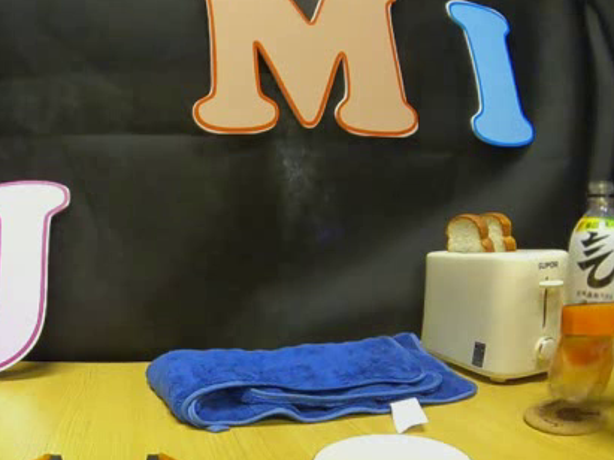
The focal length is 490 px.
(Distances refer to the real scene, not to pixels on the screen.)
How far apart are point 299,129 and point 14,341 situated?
0.529m

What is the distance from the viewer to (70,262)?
2.012 ft

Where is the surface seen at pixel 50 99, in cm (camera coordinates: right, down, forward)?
(-35.1, -22.2, 58.7)

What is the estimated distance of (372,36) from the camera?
740 mm

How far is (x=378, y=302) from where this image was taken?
0.779 meters

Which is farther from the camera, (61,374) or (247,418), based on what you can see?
(61,374)

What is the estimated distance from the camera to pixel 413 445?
270 mm

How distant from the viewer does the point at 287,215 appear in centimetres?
71.5

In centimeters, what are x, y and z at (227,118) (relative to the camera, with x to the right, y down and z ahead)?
(-10.2, -17.3, 63.8)

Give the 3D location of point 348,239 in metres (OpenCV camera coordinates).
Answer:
(0.067, 0.016, 0.754)

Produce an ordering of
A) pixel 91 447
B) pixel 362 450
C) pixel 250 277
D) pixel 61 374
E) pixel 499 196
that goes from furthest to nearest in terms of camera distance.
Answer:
pixel 499 196 > pixel 250 277 > pixel 61 374 > pixel 91 447 > pixel 362 450

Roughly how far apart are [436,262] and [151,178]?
1.510 ft

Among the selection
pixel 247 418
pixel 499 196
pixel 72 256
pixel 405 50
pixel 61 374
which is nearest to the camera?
pixel 247 418

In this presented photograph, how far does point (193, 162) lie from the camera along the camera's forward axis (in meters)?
0.660

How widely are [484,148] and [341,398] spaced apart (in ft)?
1.981

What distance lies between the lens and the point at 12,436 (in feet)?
1.087

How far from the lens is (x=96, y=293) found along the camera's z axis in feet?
2.061

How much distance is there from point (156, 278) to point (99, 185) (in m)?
0.173

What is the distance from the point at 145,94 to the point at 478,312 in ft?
1.883

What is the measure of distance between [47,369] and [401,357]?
489mm

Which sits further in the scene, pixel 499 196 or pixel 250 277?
pixel 499 196

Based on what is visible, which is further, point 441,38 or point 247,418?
point 441,38

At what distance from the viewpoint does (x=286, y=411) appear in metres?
0.448
